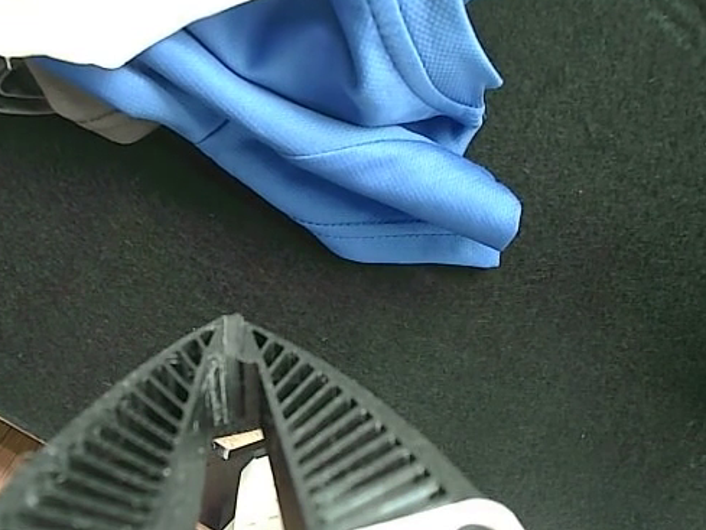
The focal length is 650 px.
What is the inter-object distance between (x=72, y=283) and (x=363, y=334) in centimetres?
12.5

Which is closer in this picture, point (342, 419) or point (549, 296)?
point (342, 419)

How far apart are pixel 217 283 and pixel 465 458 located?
0.411 feet

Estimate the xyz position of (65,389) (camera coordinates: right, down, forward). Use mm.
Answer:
(-128, 55, 286)

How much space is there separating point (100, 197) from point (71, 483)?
0.194 metres

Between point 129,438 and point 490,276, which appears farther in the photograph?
point 490,276

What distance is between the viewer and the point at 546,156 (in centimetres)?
24.3

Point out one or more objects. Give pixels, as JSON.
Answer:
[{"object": "blue shirt", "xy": [347, 113]}]

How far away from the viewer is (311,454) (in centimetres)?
9.6

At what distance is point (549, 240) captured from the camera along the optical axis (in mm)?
251

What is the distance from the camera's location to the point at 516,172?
0.246 m

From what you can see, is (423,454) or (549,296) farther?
(549,296)

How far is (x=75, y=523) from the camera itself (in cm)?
8.3

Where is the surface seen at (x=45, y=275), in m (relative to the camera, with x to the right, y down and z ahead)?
(-0.131, 0.004, 0.271)

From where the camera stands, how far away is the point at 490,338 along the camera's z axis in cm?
26.4

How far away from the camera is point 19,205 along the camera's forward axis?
0.263 metres

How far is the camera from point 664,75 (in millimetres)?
233

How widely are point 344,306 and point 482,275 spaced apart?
0.055 m
